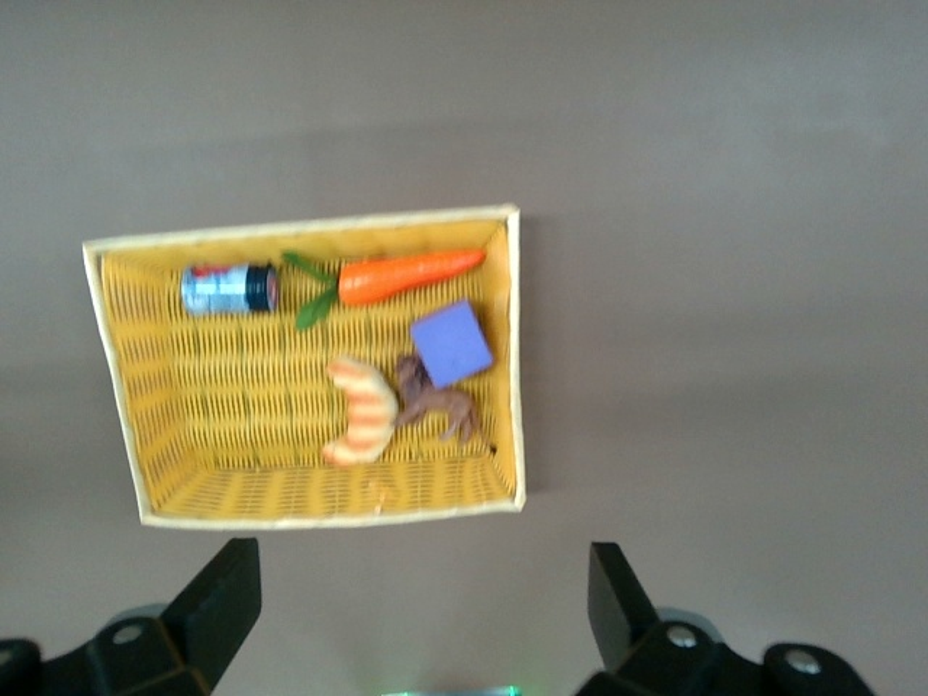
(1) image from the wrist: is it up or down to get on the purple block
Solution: In the gripper's camera frame, the direction toward the purple block is up.
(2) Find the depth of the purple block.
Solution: The camera is separated from the purple block by 52.0 cm.
